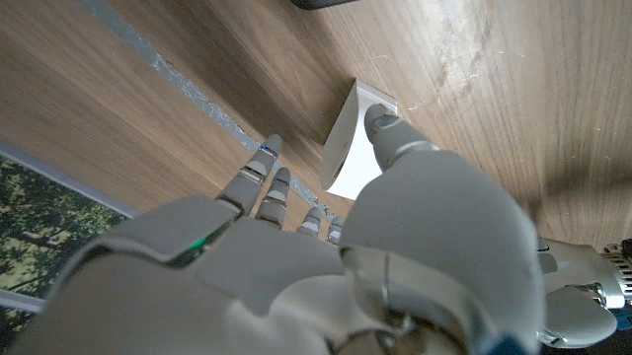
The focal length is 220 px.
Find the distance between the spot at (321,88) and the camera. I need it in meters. About 0.209 m.
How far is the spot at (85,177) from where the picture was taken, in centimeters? 31.8 cm, roughly.
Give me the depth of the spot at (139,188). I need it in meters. The spot at (139,188) sits about 0.330 m away.
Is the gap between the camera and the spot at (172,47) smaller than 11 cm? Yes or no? no
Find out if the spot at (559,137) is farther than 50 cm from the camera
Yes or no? no
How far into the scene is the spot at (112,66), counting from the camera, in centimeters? 20.7 cm, roughly.
